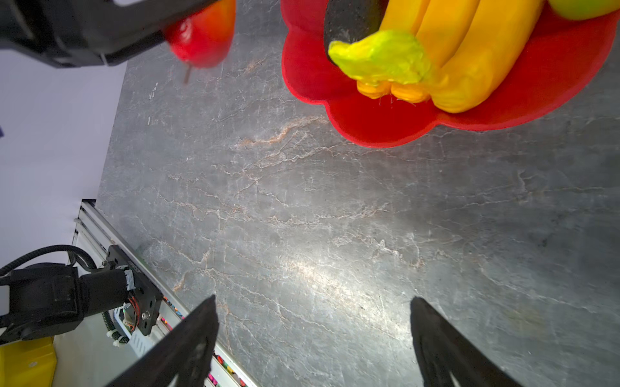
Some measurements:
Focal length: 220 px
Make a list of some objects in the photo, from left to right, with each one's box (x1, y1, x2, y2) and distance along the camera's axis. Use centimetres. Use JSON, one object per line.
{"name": "red plastic bowl", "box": [281, 0, 620, 148], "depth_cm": 12.6}
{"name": "dark avocado", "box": [323, 0, 388, 55], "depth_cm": 17.8}
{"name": "yellow banana bunch", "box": [329, 0, 544, 113], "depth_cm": 14.2}

